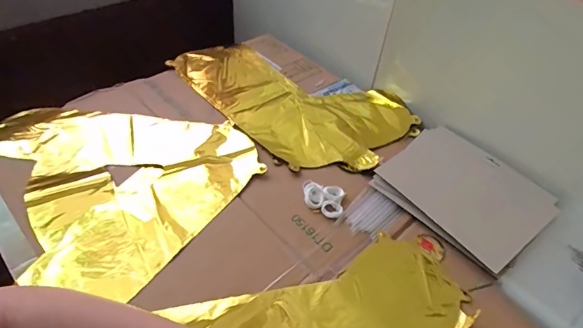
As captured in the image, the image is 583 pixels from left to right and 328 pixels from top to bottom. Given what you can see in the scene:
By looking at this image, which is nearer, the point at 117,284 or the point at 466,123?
the point at 117,284

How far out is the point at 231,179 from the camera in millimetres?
529

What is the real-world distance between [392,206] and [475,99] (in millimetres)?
256

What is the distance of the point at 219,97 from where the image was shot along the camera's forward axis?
26.62 inches

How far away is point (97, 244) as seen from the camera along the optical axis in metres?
0.463

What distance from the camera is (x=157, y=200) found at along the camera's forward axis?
0.509 m

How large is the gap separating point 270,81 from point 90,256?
0.417 metres

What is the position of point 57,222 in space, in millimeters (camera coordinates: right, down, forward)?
(-280, 70, 475)

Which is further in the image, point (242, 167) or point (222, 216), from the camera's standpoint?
point (242, 167)

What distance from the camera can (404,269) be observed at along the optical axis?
46.3 centimetres

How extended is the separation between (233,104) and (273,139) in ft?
0.375

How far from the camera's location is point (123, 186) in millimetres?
520

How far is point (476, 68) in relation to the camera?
0.621 metres

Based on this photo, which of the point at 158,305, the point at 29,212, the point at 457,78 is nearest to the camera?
the point at 158,305

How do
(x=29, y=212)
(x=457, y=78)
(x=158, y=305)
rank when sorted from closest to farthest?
(x=158, y=305), (x=29, y=212), (x=457, y=78)

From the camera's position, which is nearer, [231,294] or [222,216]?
[231,294]

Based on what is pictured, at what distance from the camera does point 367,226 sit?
0.501 m

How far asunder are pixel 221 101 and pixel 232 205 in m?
0.228

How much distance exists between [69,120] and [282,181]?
346 mm

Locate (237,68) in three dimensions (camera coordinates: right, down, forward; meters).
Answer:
(-0.104, -0.183, 0.759)

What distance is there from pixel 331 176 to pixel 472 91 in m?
0.282

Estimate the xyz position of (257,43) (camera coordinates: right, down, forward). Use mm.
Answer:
(-70, -248, 814)

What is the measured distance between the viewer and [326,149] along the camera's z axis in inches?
23.67
